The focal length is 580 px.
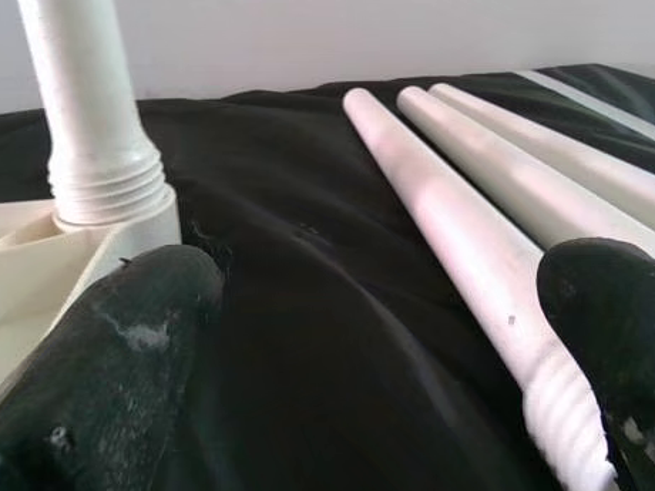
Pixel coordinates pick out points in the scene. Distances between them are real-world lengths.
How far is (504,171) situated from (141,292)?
23.1cm

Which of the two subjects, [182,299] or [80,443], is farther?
[182,299]

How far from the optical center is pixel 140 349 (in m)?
0.073

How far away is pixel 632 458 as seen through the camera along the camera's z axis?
0.074 meters

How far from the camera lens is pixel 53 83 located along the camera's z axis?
0.234 meters

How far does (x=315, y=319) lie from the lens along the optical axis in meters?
0.229

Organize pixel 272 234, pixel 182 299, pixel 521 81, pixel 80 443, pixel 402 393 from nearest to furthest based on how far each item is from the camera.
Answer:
pixel 80 443, pixel 182 299, pixel 402 393, pixel 272 234, pixel 521 81

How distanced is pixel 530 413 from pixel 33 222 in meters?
0.228

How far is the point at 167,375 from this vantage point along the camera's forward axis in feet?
0.252

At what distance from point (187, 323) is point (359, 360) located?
129 millimetres

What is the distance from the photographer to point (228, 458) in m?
0.172

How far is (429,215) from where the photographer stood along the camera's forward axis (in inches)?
10.20

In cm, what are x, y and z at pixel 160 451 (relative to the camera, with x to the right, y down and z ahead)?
(-2.1, 2.6, 7.5)

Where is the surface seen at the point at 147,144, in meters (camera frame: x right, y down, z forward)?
(-0.081, -0.046, 0.256)

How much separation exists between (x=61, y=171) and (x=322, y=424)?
15.7 centimetres

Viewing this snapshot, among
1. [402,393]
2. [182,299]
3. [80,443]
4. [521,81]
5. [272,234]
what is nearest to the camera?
[80,443]

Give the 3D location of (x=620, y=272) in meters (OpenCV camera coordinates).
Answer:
(0.042, 0.004, 0.083)

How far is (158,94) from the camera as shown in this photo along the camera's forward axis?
1.764 ft

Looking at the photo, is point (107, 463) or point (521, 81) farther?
point (521, 81)

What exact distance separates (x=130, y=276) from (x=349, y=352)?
138mm

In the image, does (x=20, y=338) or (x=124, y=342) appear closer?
(x=124, y=342)

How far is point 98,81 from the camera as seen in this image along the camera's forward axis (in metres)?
0.233

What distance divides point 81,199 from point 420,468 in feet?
0.579
